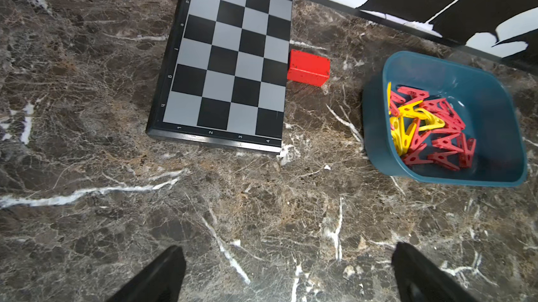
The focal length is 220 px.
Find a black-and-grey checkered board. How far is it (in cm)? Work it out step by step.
Location: (226, 95)
Edge pixels: (182, 34), (288, 51)
Size in the image = sqrt((288 - 182)**2 + (51 - 34)**2) = 107 px
True size ~ 12.8 cm
Distance = focal length * true size / size in the image = 220 * 12.8 / 107 = 26.3 cm
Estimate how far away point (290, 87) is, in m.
0.308
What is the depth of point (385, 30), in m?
0.392
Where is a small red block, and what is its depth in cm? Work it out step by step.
Location: (309, 67)
Edge pixels: (289, 64), (329, 73)
Size in the image = sqrt((329 - 289)**2 + (73 - 64)**2) = 41 px
True size ~ 5.7 cm
Distance = focal length * true size / size in the image = 220 * 5.7 / 41 = 30.6 cm
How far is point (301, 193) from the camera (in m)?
0.275
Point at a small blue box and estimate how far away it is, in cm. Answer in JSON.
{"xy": [473, 91], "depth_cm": 37.0}
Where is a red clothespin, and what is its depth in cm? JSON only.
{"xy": [439, 157], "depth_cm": 34.5}
